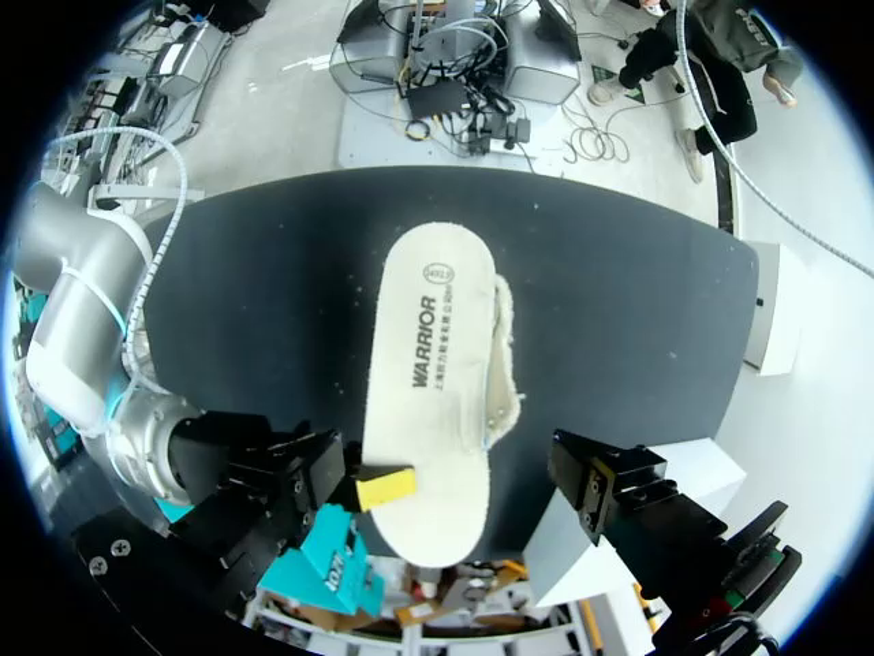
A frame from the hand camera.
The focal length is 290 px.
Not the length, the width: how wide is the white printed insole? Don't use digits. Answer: Three inches.
